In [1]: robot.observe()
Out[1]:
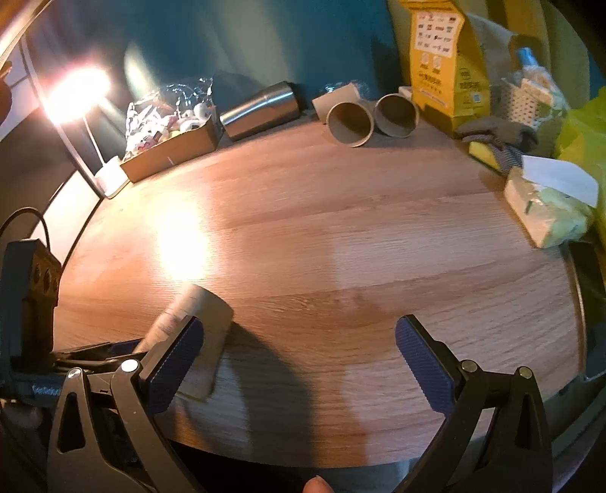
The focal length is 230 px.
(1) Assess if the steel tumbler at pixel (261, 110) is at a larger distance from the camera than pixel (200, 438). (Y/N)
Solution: Y
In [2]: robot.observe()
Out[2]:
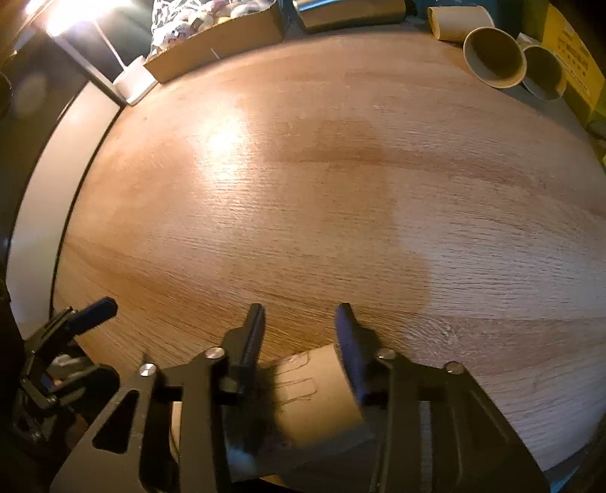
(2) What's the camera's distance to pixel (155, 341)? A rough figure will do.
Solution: 16 centimeters
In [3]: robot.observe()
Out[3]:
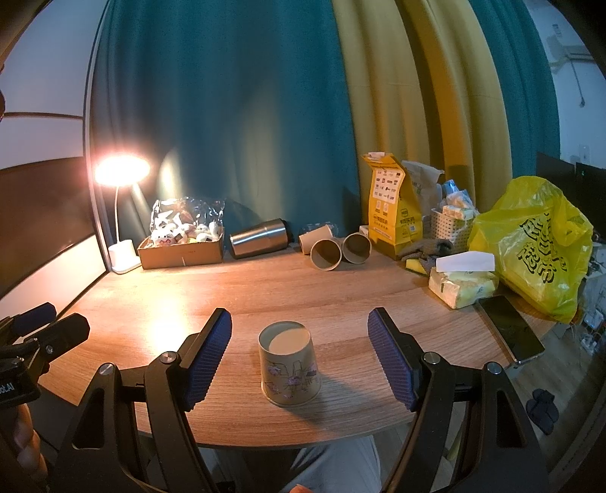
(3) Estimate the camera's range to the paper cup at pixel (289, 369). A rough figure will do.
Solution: 20 centimeters
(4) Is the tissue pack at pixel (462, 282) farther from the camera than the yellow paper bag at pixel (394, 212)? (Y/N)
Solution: N
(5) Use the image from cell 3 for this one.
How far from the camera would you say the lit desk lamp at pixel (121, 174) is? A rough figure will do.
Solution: 50 centimeters
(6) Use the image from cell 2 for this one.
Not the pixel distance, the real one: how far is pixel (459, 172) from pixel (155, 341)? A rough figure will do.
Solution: 27 centimeters
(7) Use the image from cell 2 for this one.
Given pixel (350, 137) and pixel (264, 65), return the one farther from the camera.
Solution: pixel (264, 65)
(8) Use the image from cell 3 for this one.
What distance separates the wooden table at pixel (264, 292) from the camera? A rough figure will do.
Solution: 46 centimeters
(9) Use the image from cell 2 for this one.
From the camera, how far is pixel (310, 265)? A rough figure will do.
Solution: 14 centimeters
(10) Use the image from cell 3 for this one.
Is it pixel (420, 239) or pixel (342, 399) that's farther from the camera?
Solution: pixel (420, 239)
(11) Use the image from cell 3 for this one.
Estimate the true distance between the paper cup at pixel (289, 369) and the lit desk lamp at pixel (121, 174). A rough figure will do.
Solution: 66 centimeters
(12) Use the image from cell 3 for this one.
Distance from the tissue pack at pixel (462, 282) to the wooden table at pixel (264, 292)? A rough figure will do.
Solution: 38 centimeters
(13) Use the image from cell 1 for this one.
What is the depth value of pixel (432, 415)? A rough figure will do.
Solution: 12 centimeters
